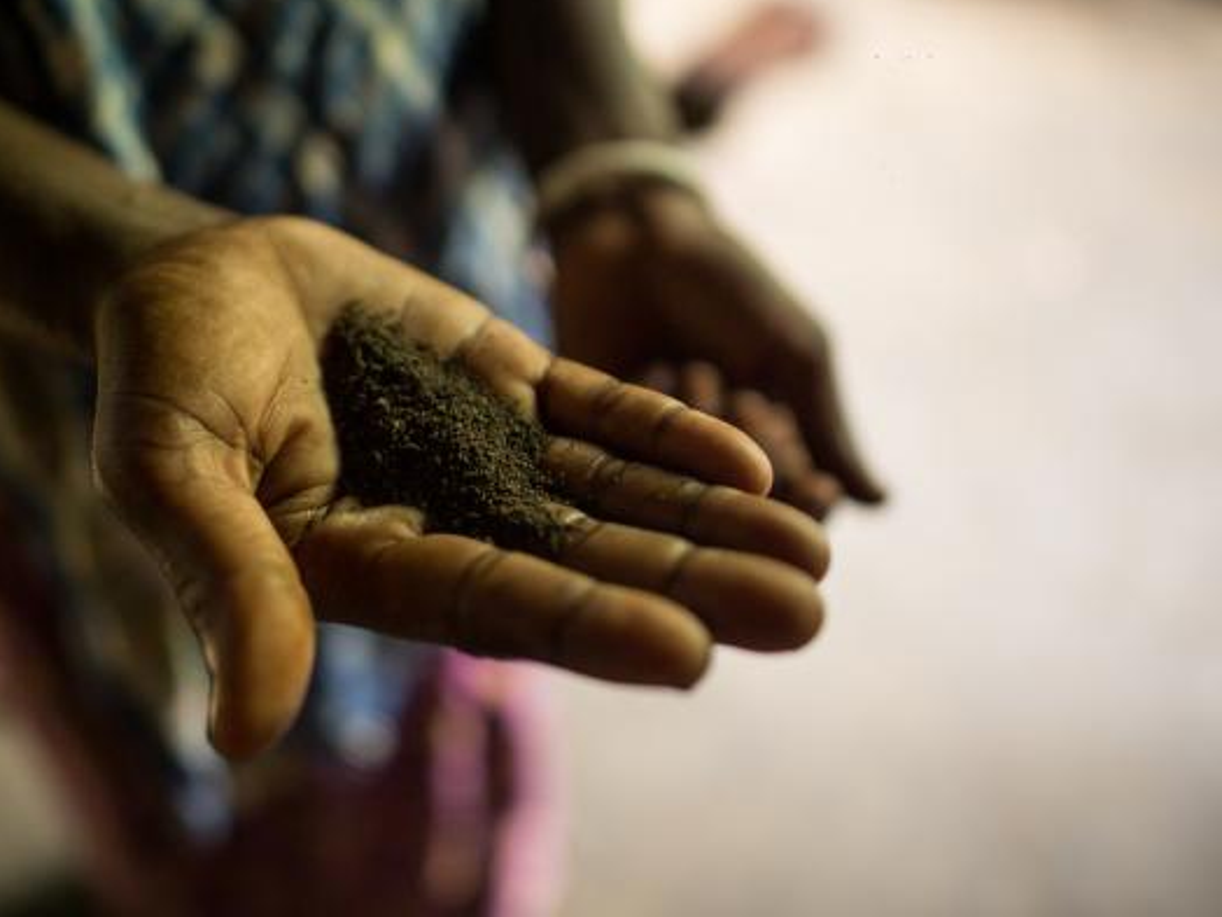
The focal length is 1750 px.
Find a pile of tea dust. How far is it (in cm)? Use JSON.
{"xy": [434, 439], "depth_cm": 36.6}
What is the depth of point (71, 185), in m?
0.40
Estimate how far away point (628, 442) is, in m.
0.34
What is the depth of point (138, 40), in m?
0.43
